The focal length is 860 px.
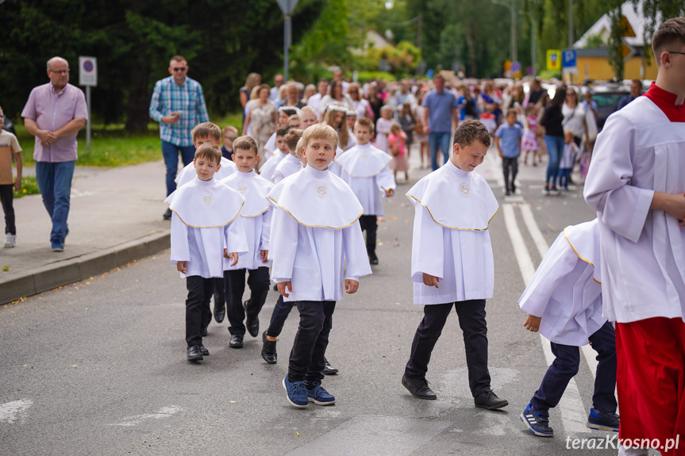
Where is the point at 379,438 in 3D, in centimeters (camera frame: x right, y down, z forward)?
(20, 113, 461)

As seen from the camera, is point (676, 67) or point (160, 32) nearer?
point (676, 67)

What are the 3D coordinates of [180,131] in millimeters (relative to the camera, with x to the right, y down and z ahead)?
(-2225, -1330, 11773)

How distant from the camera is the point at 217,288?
24.1ft

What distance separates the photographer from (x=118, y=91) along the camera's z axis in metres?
26.7

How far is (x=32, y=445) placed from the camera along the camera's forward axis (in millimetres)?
4527

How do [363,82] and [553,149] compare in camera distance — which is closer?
[553,149]

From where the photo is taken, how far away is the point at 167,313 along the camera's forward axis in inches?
297

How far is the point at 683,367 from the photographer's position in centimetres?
361

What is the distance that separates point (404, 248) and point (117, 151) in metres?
12.7

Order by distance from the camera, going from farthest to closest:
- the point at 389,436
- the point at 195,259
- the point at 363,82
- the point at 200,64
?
the point at 363,82 > the point at 200,64 > the point at 195,259 > the point at 389,436

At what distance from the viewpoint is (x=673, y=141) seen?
11.9 feet

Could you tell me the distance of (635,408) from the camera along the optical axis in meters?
3.70

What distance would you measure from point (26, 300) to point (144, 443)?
401 cm

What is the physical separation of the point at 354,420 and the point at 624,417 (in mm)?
1650

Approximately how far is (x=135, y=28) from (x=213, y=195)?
775 inches

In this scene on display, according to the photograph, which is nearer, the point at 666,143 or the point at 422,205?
the point at 666,143

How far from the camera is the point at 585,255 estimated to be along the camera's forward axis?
4.39 meters

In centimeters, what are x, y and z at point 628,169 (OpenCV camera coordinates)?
(122, -25, 366)

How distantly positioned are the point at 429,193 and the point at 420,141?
1612 cm

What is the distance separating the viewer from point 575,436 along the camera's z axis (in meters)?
4.60

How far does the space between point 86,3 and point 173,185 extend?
15.0 m

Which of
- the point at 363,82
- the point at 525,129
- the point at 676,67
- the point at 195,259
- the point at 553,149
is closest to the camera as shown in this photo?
the point at 676,67
